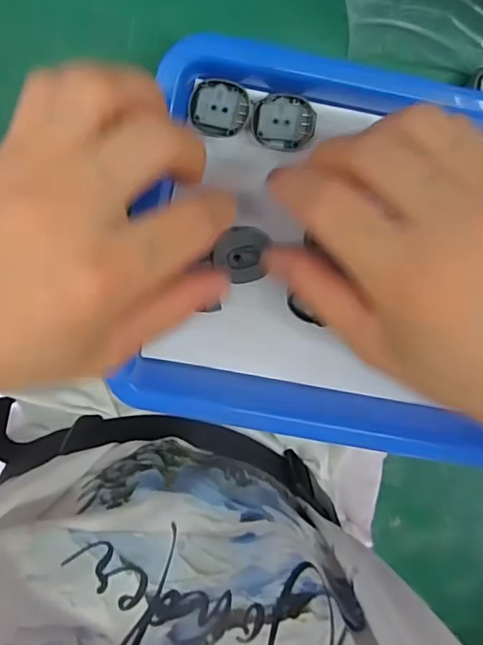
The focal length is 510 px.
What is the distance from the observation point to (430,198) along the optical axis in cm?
16.8

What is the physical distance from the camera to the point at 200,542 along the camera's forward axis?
0.898ft

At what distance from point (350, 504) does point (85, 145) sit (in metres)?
0.359

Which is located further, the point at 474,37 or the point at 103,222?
the point at 474,37

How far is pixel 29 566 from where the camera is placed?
233 millimetres

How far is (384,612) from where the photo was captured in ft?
0.890

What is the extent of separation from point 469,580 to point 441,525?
14.4 cm

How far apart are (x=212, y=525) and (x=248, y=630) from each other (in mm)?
49

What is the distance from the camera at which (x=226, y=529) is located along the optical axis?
0.936 ft

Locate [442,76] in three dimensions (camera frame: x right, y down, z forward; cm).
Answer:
(9.4, -11.7, 23.5)

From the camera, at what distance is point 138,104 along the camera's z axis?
14.8 centimetres

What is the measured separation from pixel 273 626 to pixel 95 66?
0.238 m

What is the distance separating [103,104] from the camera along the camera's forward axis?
0.143 m

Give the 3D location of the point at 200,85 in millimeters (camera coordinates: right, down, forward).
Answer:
(-19, -106, 211)

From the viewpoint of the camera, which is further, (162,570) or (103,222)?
(162,570)

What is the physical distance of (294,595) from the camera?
26.3 cm

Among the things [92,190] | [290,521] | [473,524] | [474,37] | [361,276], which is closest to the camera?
[92,190]

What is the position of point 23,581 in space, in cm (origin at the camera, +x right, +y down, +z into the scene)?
(-9.3, 10.5, 22.8)

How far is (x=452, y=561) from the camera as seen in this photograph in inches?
50.34

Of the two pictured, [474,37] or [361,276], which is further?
[474,37]

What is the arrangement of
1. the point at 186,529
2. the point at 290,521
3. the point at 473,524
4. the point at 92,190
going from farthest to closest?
the point at 473,524, the point at 290,521, the point at 186,529, the point at 92,190

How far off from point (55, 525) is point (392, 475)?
107.0 cm

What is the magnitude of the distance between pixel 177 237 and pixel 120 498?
16.6 cm
